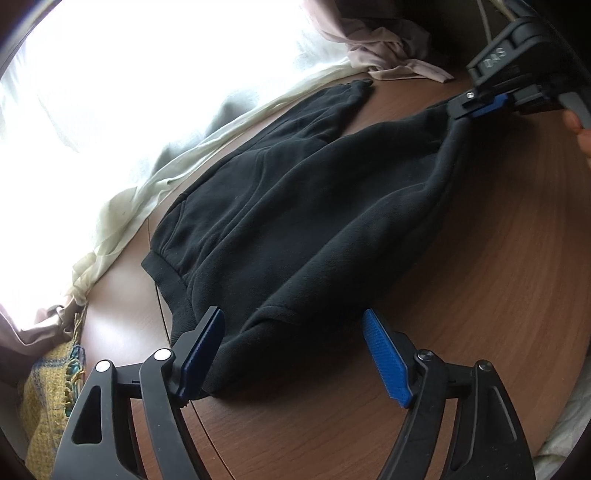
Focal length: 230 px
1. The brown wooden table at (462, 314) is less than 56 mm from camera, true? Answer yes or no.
no
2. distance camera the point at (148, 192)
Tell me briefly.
453 mm or so.
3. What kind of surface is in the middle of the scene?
A brown wood-grain surface
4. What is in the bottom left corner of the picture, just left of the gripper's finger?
A yellow woven cloth with fringe
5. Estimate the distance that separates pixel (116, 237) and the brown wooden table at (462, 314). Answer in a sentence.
It comes to 602 mm.
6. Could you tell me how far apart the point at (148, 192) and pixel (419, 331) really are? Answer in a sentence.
I get 572 mm.
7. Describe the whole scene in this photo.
A dark, crumpled garment lies on a brown wood-grain surface, with one end near a black gripper at the upper right. Two black gripper fingers with blue pads reach in from the bottom. Bright sheer white fabric hangs at the upper left, and a yellow fringed cloth is at the lower left.
